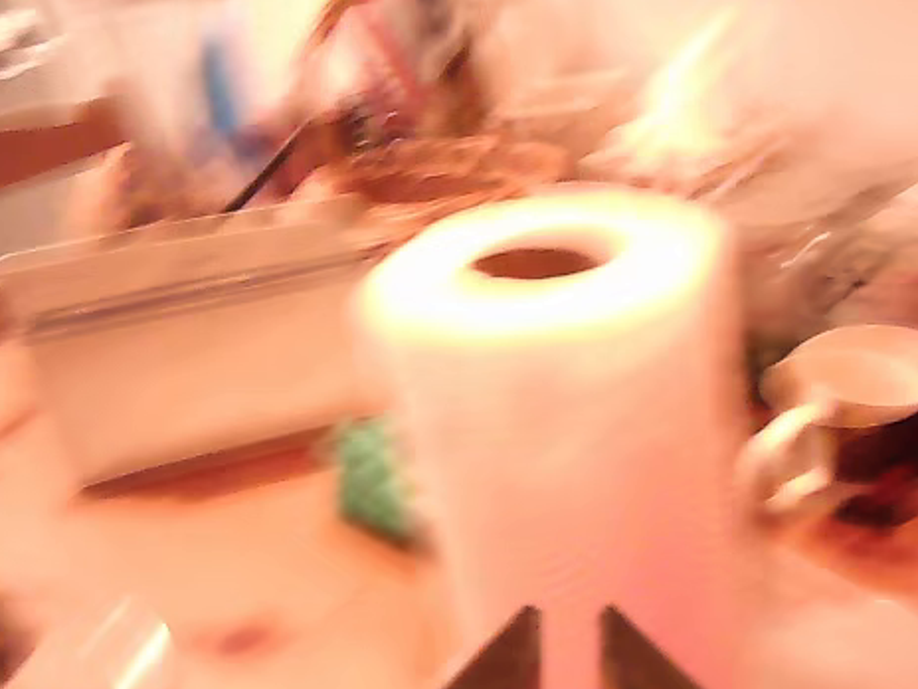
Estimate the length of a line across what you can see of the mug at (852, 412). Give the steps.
True size ~ 8.3 cm
Edge pixels: (823, 332), (875, 475)
Size in the image = sqrt((875 - 823)**2 + (475 - 332)**2) = 152 px
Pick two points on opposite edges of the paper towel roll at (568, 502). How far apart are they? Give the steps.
True size ~ 9.9 cm
Edge pixels: (437, 544), (733, 451)
Size in the image = sqrt((733 - 437)**2 + (544 - 451)**2) = 310 px
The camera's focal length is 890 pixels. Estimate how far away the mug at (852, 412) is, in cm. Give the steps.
Depth = focal length * true size / size in the image = 890 * 8.3 / 152 = 48.6 cm
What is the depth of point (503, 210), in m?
0.296
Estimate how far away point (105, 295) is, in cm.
55.3
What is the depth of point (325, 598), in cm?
47.4
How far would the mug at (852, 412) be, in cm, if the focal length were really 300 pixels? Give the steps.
Depth = focal length * true size / size in the image = 300 * 8.3 / 152 = 16.4 cm
